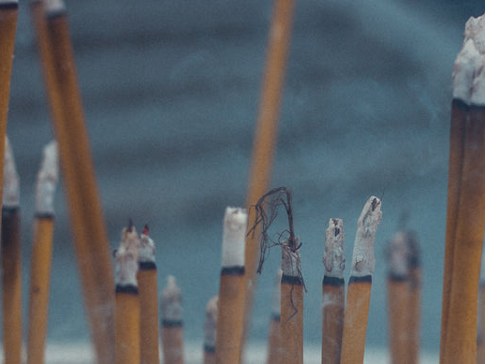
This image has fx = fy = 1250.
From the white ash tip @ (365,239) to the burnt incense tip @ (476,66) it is 3 centimeters.
